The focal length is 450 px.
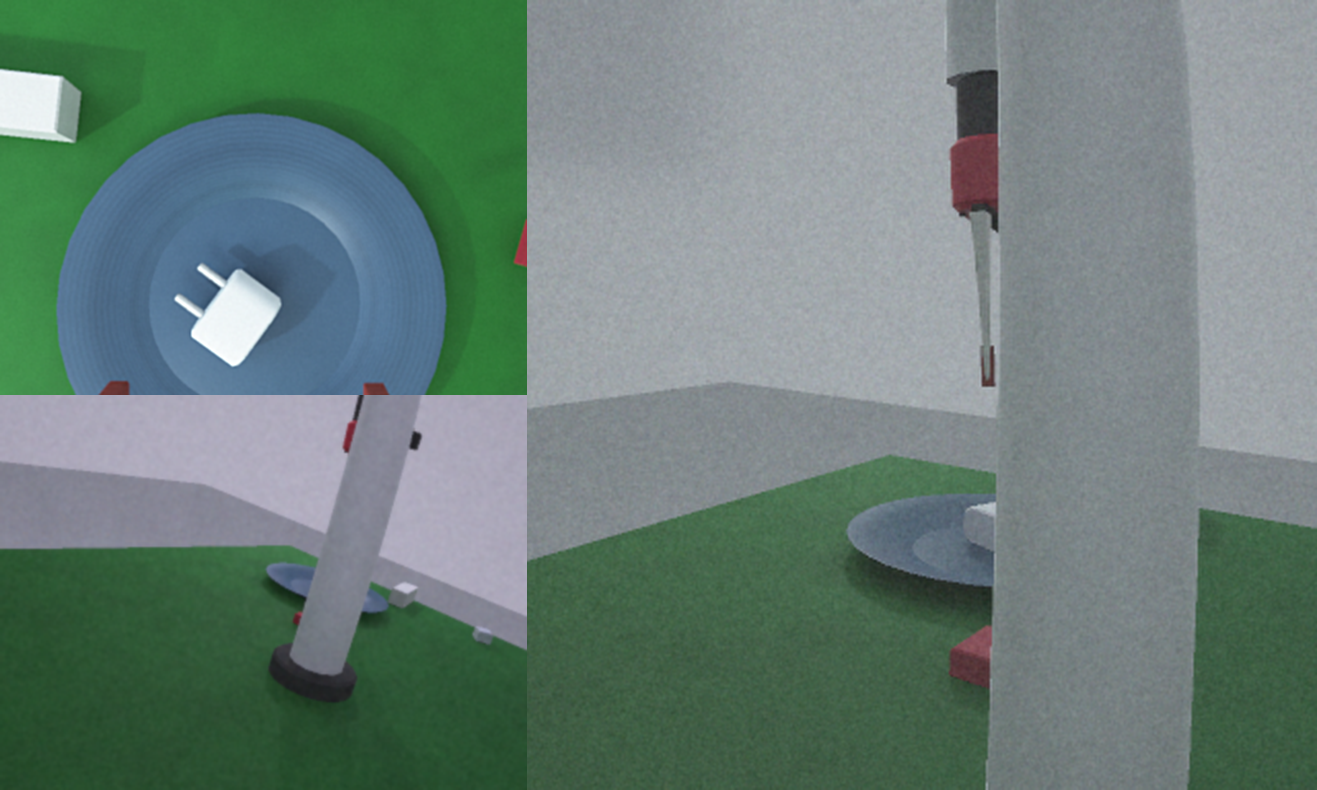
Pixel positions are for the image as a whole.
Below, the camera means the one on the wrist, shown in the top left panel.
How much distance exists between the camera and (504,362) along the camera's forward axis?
25.0 centimetres

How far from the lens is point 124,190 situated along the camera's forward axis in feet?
0.746

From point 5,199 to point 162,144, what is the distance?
0.296ft

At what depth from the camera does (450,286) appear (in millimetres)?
250

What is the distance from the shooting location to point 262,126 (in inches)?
9.17

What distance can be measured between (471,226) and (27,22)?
0.267 m

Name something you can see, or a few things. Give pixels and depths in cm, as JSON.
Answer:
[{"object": "block", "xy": [5, 102], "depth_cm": 21.3}, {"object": "plate", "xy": [292, 242], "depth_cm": 24.2}, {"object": "charger", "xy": [232, 314], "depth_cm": 21.3}]

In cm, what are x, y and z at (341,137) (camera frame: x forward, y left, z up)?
(23.5, -4.0, 3.2)

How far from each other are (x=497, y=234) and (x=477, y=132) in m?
0.059

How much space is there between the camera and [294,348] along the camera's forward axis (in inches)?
9.39

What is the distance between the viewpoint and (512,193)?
25.6 centimetres

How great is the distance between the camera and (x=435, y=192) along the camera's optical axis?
25.3cm

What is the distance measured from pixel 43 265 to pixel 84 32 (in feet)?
0.416

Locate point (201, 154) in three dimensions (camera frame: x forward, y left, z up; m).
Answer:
(0.232, 0.032, 0.022)

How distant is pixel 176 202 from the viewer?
0.769 ft
